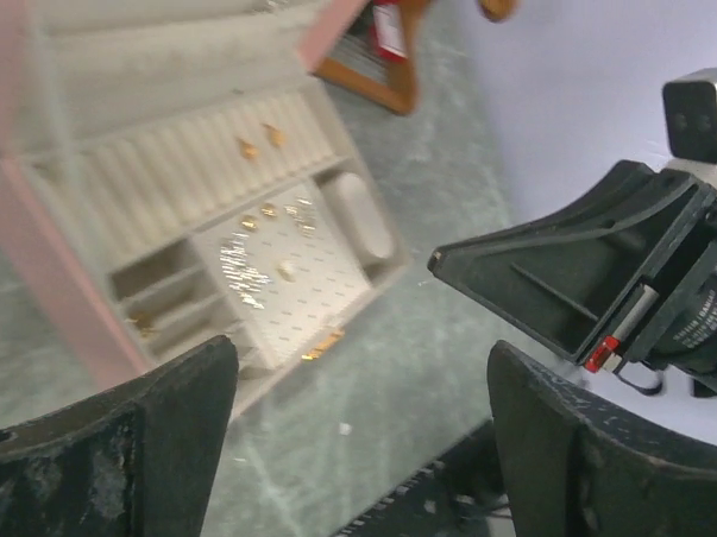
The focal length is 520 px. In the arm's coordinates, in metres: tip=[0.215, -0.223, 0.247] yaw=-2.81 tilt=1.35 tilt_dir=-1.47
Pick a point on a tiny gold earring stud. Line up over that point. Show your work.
Tiny gold earring stud: at (247, 149)
Where the gripper would land: (85, 415)
Offset right in the picture: about 0.043 m
Offset up in the picture: about 0.175 m
Picture right, in the arm's axes = (cos(yaw), sin(yaw)) = (cos(-2.81), sin(-2.81)) = (-0.946, -0.326)
Picture up, in the arm's axes = (-sin(yaw), cos(yaw)) = (0.326, -0.946)
Move = offset right * picture right + offset up * picture up = 0.043 * (-0.946, -0.326) + 0.175 * (0.326, -0.946) = (0.016, -0.180) m
New position = tip + move = (0.215, -0.223) + (0.016, -0.180) = (0.231, -0.403) m
Distance to move = sqrt(0.016^2 + (-0.180)^2) = 0.181 m
Lined up before the move (within 0.02 m)? 0.181 >= 0.02, so no
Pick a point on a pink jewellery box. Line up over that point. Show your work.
Pink jewellery box: at (181, 210)
Where the gripper would land: (85, 415)
Offset right in the picture: about 0.007 m
Offset up in the picture: about 0.114 m
Picture right, in the arm's axes = (cos(yaw), sin(yaw)) = (cos(-2.81), sin(-2.81)) = (-0.946, -0.326)
Picture up, in the arm's axes = (-sin(yaw), cos(yaw)) = (0.326, -0.946)
Move = offset right * picture right + offset up * picture up = 0.007 * (-0.946, -0.326) + 0.114 * (0.326, -0.946) = (0.031, -0.110) m
New position = tip + move = (0.215, -0.223) + (0.031, -0.110) = (0.246, -0.333) m
Distance to move = sqrt(0.031^2 + (-0.110)^2) = 0.114 m
Lined up before the move (within 0.02 m)? 0.114 >= 0.02, so no
